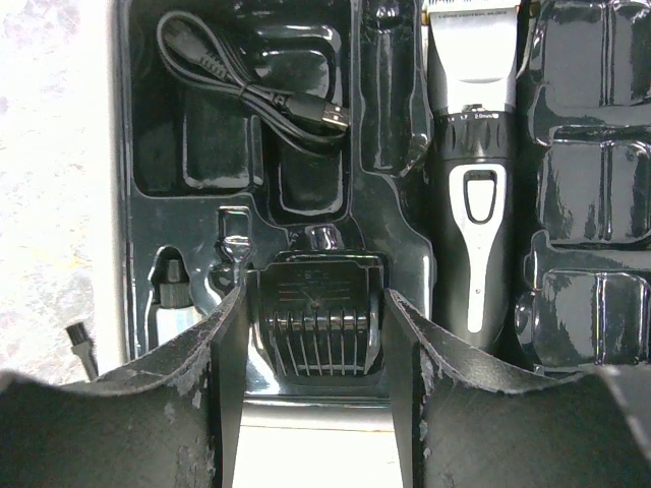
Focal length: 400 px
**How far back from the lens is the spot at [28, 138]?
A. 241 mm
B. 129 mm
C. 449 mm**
A

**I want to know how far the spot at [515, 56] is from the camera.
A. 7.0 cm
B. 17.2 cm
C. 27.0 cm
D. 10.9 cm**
B

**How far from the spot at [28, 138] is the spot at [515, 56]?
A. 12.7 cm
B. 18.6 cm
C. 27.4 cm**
C

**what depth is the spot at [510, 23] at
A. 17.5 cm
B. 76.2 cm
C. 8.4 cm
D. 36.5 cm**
A

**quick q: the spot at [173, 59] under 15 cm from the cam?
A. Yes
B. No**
B

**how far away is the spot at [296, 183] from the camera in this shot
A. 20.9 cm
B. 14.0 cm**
A

